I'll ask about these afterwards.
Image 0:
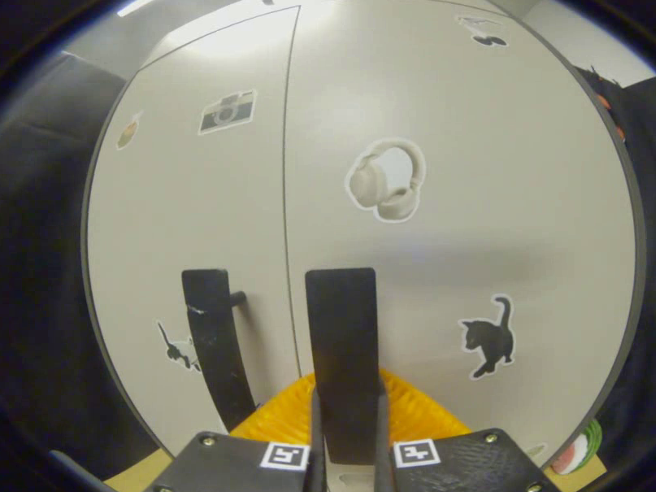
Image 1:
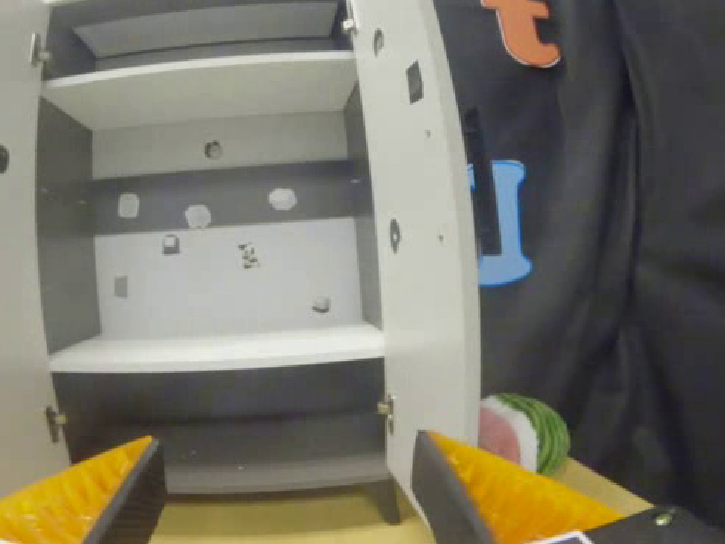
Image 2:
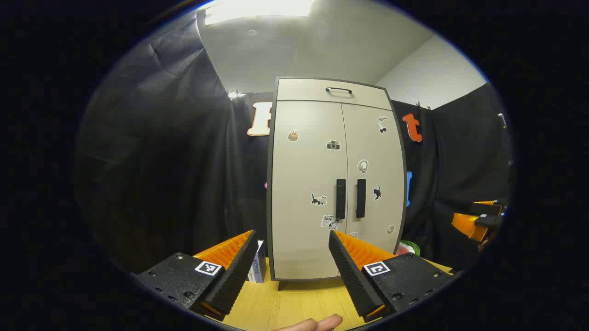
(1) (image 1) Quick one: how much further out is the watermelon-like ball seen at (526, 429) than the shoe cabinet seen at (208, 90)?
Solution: about 0.105 m
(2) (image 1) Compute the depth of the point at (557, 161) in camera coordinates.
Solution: about 1.061 m
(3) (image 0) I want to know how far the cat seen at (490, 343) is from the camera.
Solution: about 0.127 m
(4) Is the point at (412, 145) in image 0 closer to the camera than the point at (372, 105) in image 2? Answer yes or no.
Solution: yes
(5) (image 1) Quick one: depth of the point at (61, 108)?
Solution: about 0.620 m
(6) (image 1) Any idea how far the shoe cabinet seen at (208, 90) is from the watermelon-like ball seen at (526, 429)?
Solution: about 0.854 m
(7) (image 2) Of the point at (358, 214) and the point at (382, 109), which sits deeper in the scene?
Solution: the point at (382, 109)
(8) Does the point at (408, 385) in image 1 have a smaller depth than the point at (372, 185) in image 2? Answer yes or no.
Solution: no
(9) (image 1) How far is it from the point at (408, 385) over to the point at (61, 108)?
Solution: about 0.715 m
